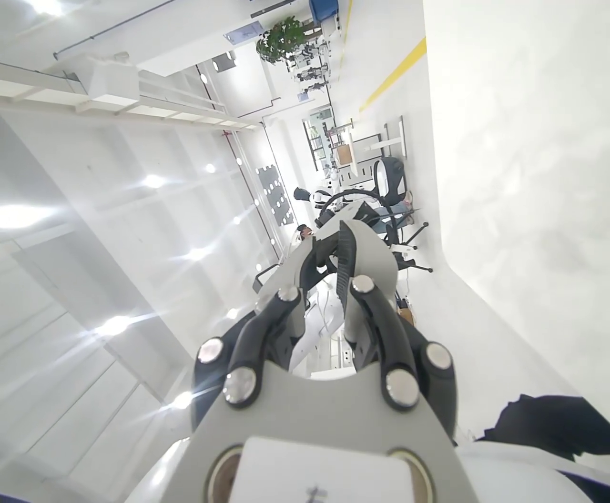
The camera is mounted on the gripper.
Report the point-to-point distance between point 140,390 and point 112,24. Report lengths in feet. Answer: 21.7 feet.
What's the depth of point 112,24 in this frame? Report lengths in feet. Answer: 12.7 feet.
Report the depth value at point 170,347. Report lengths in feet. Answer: 13.6 feet.
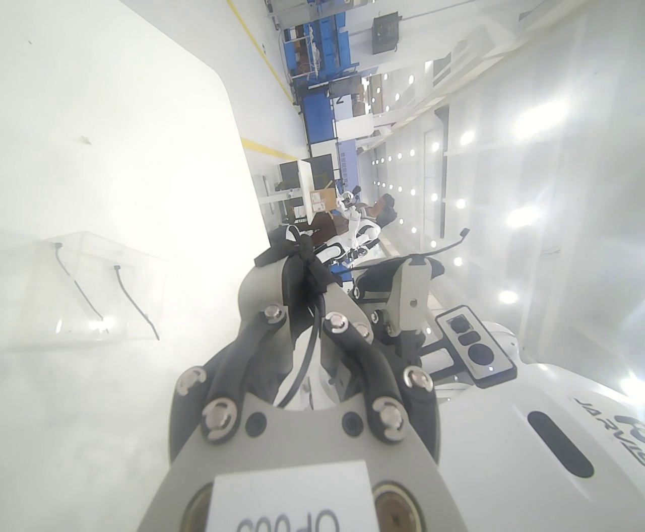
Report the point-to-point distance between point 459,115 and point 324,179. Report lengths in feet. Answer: 11.7 feet.
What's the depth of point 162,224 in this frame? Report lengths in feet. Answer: 1.1 feet.
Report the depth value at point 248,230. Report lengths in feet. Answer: 2.0 feet.
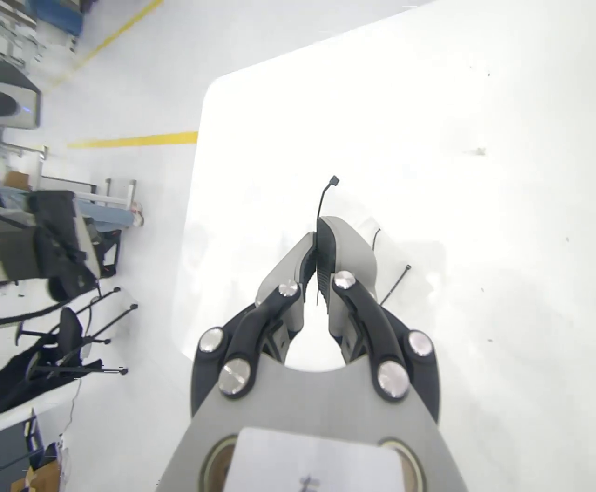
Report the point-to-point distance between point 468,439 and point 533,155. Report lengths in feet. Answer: 0.9 feet.
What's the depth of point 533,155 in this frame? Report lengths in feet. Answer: 0.6 feet.
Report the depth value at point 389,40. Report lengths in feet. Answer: 0.9 feet.
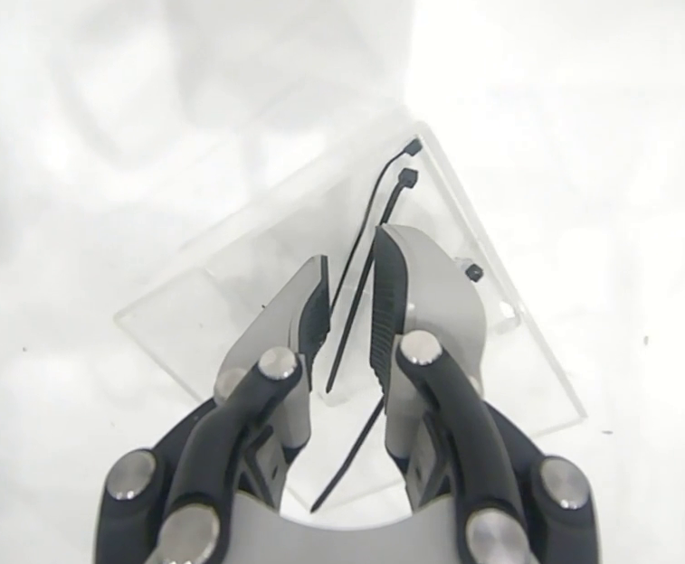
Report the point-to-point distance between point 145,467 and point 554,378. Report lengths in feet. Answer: 0.5 feet.
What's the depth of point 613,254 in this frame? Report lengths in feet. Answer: 0.4 feet.
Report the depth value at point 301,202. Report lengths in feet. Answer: 0.4 feet.
